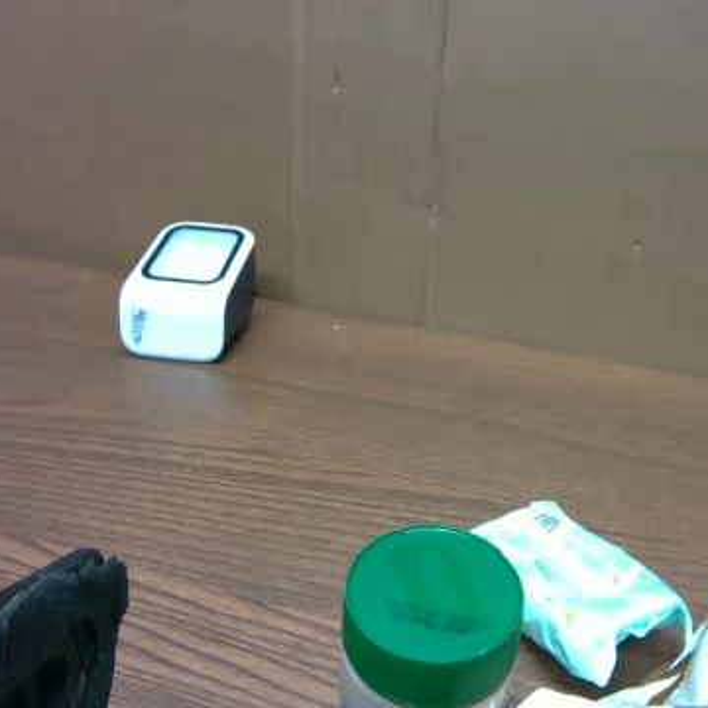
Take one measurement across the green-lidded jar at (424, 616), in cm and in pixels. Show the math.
Actual span ≈ 6.1 cm
Edges: (343, 616), (522, 616)
Apparent span = 522 - 343 = 179 px
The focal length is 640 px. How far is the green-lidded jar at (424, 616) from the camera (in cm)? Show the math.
Distance = focal length · actual span / apparent span = 640 · 6.1 / 179 = 21.8 cm
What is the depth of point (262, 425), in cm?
46.5
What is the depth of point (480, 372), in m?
0.573
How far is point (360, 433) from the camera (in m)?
0.468
